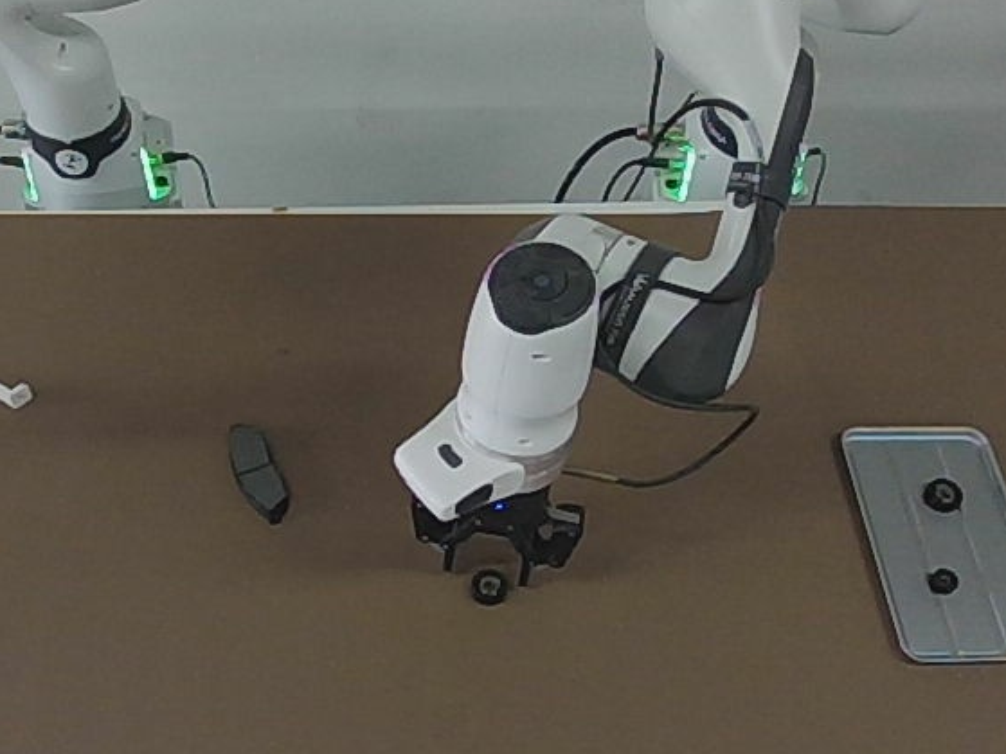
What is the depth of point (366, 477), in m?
1.038
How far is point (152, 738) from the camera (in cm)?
88.5
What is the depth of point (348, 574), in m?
0.972
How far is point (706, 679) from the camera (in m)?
0.923
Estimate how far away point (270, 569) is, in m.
0.976
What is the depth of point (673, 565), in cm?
98.7
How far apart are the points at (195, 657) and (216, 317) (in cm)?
38.0
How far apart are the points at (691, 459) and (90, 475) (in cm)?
56.6
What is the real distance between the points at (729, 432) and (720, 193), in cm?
41.6
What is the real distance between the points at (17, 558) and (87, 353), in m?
0.238
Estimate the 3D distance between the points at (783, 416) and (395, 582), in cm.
41.9
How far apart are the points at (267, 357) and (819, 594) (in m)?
0.571
